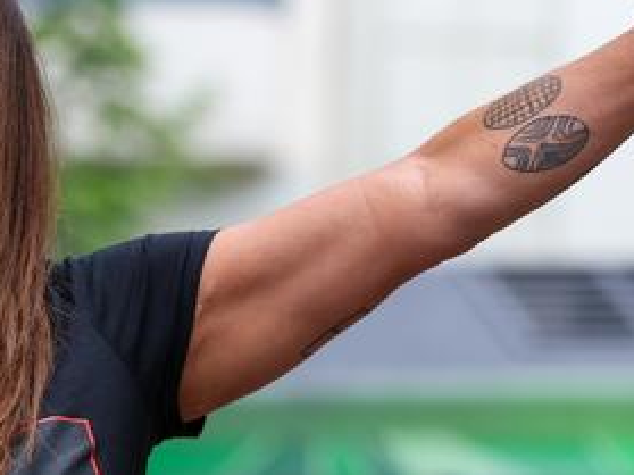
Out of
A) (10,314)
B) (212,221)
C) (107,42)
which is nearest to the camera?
(10,314)

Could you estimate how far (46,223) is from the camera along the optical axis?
19.2 feet

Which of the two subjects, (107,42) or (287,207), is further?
(107,42)

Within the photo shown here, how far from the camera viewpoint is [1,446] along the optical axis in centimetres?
531

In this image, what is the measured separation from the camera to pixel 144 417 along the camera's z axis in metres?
5.63

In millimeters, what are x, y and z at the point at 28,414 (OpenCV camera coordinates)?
(-300, 184, 5443)

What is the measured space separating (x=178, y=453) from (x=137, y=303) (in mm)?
7207

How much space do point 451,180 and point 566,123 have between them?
0.14m

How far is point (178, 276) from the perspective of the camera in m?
5.71

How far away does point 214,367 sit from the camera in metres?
5.72

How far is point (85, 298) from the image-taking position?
5.74m

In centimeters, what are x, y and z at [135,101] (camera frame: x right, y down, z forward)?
(-94, -71, 2717)

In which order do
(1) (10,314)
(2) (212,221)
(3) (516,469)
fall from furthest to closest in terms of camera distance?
(2) (212,221) > (3) (516,469) > (1) (10,314)

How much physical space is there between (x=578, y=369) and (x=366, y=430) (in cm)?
60

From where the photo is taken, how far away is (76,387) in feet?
18.2

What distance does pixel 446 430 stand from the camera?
13.4m

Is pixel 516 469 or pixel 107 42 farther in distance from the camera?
pixel 107 42

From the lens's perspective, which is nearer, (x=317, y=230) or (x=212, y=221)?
(x=317, y=230)

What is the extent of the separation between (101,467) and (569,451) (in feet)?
25.7

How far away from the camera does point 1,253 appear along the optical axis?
5727mm

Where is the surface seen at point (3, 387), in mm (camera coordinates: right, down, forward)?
(-328, 157, 5470)

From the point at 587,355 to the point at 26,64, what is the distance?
8006mm

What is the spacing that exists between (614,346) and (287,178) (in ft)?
63.0
